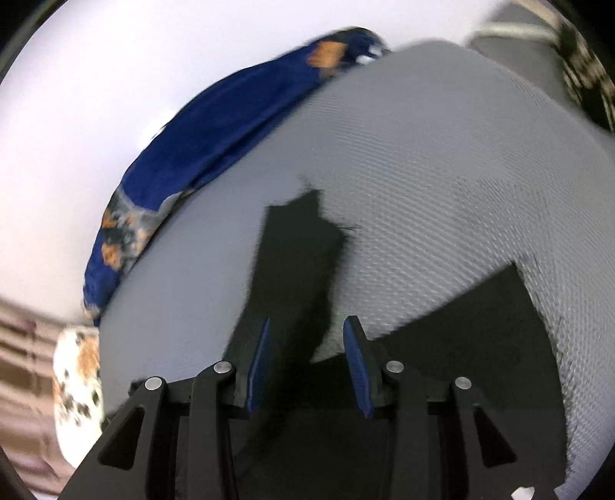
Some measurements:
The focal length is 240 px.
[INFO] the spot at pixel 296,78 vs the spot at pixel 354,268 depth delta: 7.6 cm
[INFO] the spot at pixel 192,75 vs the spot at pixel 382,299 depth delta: 9.6 cm
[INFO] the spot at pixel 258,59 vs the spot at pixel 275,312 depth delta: 5.9 cm
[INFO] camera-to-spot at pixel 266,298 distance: 21.1 cm
